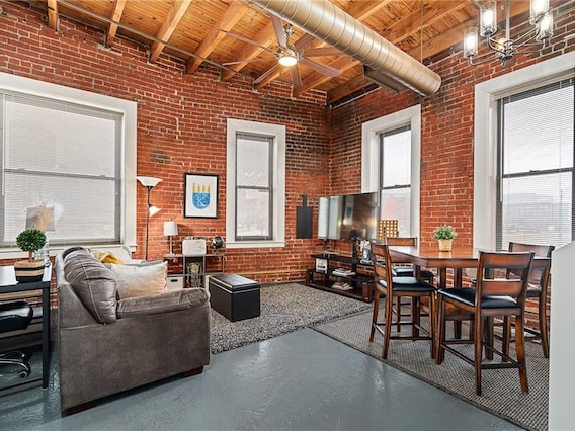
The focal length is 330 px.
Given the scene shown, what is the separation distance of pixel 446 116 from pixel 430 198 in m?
1.14

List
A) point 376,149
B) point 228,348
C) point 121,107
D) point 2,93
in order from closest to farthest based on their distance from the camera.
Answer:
point 228,348, point 2,93, point 121,107, point 376,149

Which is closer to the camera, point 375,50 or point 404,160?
point 375,50

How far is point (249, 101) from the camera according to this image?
5796 mm

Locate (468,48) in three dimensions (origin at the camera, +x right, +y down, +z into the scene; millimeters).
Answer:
(1684, -1560, 3015)

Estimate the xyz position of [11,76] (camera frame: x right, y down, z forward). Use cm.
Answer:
(-328, -166, 391)

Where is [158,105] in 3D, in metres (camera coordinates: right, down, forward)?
(-1.99, -1.69, 5.04)

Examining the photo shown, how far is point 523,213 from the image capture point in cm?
376

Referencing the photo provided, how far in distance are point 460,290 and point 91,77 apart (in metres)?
5.13

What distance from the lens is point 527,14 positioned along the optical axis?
3578 mm

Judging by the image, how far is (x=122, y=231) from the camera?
4.75 m

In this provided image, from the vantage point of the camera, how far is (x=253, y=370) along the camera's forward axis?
2.64 metres

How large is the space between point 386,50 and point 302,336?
321 cm

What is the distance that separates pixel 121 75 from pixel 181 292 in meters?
3.74

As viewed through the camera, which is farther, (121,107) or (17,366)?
(121,107)

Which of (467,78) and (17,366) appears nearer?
(17,366)

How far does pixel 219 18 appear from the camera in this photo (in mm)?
4114

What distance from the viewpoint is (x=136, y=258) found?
16.0 ft

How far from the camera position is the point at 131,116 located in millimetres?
4773

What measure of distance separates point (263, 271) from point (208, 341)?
326 centimetres

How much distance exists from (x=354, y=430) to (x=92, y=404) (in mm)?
1698

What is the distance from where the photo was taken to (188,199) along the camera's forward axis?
5.30 meters

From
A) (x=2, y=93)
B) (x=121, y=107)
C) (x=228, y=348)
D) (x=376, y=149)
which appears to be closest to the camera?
(x=228, y=348)
